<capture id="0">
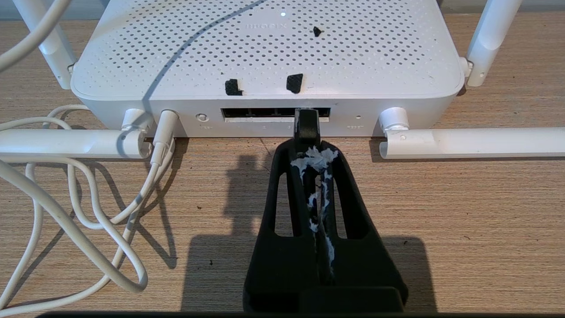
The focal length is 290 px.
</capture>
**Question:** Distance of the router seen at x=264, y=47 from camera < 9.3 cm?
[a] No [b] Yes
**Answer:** a

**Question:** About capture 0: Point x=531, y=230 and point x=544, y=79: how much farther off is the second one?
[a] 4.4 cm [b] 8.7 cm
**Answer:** a

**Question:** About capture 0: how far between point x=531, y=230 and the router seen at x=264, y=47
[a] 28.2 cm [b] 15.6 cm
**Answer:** b

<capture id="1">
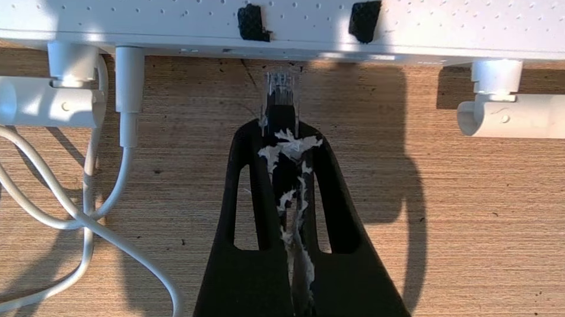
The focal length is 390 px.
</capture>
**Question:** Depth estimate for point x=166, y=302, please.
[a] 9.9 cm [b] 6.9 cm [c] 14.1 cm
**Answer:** c

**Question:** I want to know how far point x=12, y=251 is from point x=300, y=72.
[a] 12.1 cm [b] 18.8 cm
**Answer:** a

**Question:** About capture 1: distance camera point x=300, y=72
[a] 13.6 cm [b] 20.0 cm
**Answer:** a

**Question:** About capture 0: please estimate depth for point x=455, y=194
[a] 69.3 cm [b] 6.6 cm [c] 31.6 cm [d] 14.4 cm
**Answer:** d

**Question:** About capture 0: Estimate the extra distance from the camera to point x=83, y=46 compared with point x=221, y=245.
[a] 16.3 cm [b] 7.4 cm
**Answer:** b

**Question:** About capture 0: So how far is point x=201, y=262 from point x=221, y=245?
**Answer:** 1.2 cm

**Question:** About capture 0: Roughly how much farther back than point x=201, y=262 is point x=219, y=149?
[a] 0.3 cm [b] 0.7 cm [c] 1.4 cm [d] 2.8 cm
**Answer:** d

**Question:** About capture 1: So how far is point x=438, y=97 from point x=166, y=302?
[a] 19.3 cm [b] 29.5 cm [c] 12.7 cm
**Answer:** c

